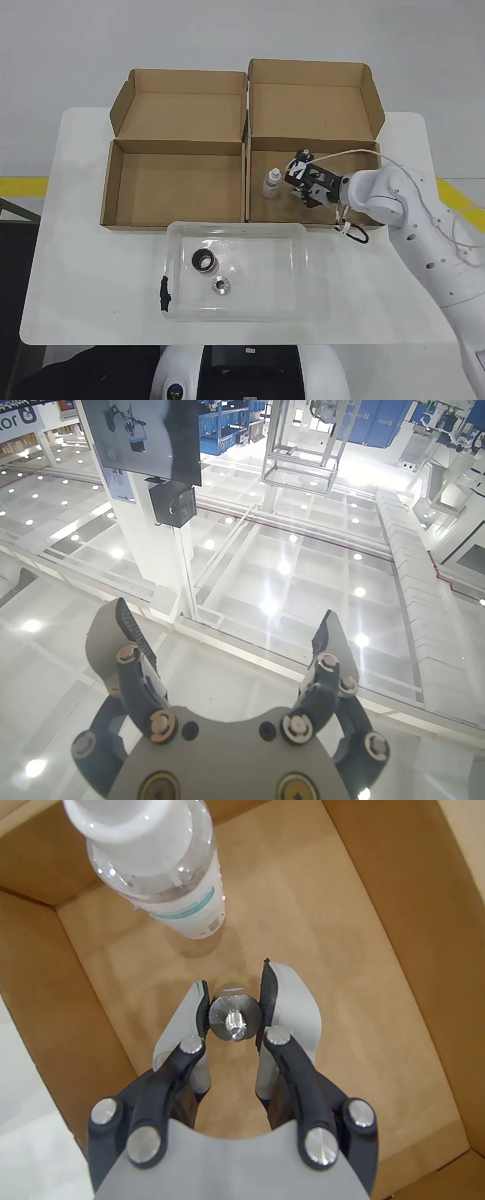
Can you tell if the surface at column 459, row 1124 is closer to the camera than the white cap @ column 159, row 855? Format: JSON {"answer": false}
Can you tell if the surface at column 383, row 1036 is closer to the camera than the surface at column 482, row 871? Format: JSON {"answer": false}
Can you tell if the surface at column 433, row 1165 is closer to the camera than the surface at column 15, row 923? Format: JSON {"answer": false}
